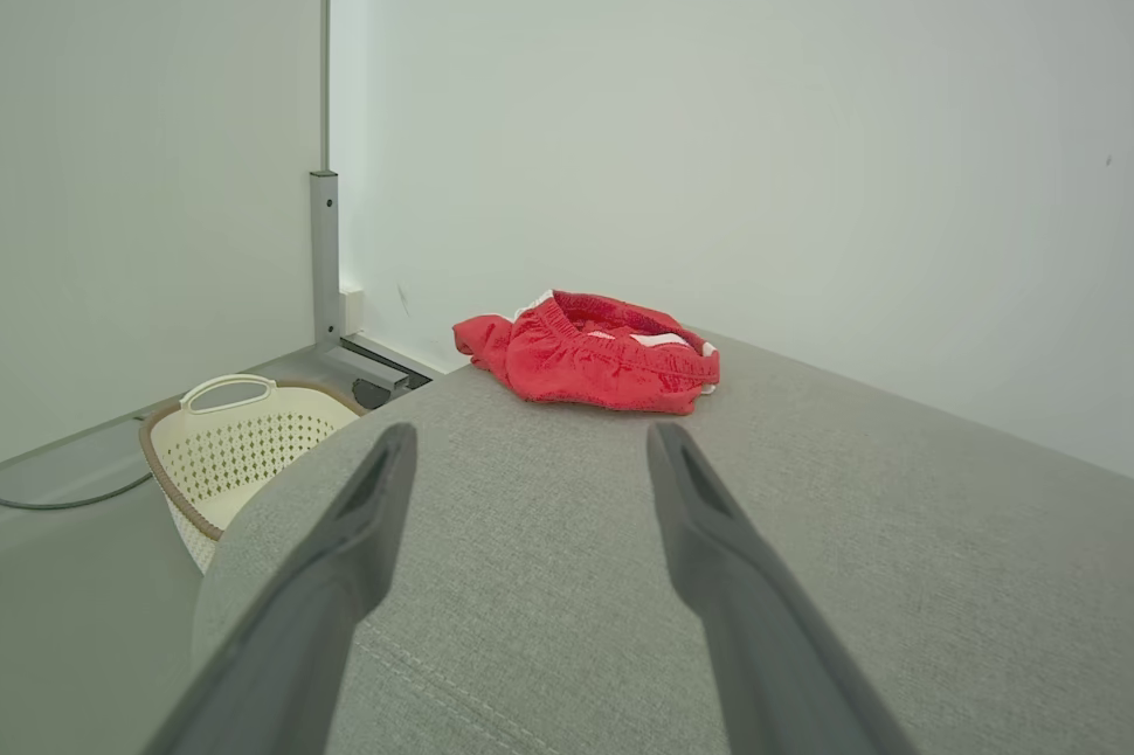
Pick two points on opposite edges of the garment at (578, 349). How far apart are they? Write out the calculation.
Physical size ≈ 21.3 cm
Endpoints: (455, 337), (718, 363)
Size in pixels = √((718 − 455)² + (363 − 337)²) = 264 px
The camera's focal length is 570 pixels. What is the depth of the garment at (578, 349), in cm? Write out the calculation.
Depth = focal length × physical size / size in pixels = 570 × 21.3 / 264 = 46.0 cm
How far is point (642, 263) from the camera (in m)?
0.794
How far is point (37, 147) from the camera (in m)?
0.590
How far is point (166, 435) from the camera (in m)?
0.693
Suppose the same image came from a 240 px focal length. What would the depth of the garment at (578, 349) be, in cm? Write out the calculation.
Depth = focal length × physical size / size in pixels = 240 × 21.3 / 264 = 19.4 cm
